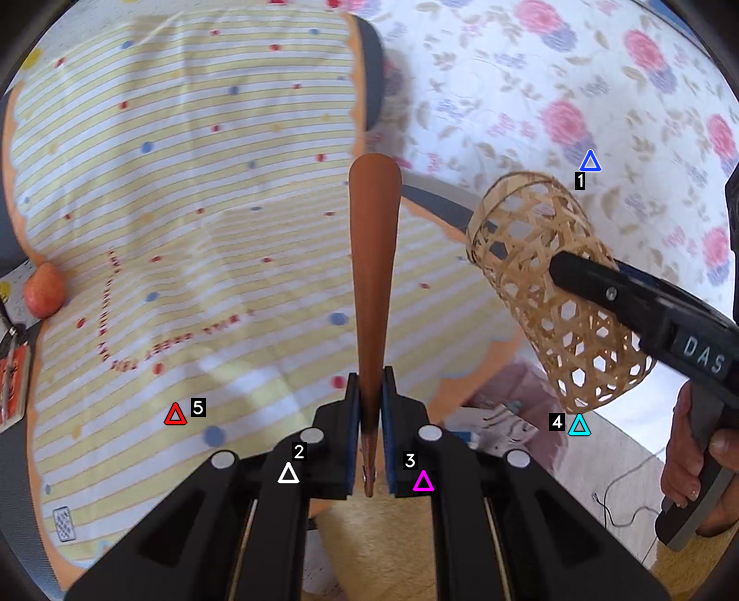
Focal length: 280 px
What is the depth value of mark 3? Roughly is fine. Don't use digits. sixty-four millimetres
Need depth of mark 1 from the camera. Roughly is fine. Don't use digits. four hundred nine millimetres
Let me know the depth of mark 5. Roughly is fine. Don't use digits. one hundred fifty-one millimetres
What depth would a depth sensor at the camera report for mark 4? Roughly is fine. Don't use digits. six hundred ninety-two millimetres
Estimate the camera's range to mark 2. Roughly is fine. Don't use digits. sixty-one millimetres
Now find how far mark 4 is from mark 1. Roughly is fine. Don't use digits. seven hundred seventy-eight millimetres
